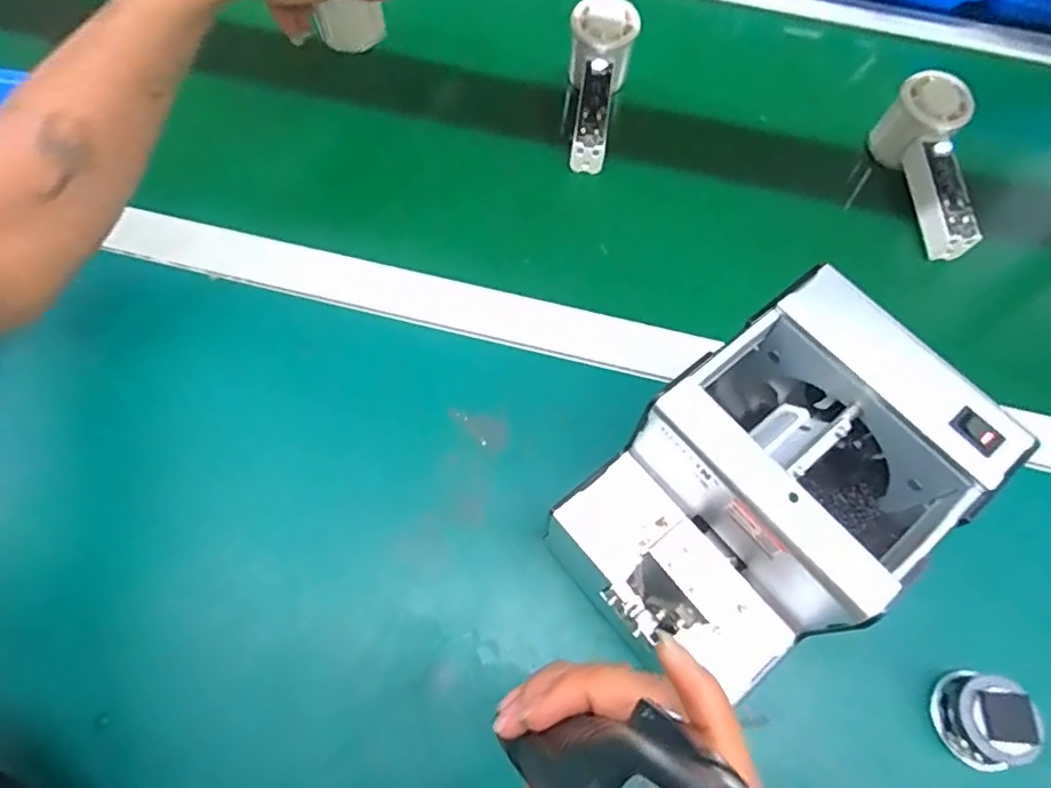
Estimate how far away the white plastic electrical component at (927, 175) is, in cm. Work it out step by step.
Endpoints: (920, 71), (929, 260)
Physical size ~ 15.6 cm
Size in the image = sqrt((929 - 920)**2 + (260 - 71)**2) = 189 px
Focal length ~ 630 px
Depth = focal length * physical size / size in the image = 630 * 15.6 / 189 = 52.0 cm
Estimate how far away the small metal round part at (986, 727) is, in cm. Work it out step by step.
Endpoints: (931, 720), (1043, 721)
Physical size ~ 6.2 cm
Size in the image = sqrt((1043 - 931)**2 + (721 - 720)**2) = 112 px
Depth = focal length * physical size / size in the image = 630 * 6.2 / 112 = 34.9 cm
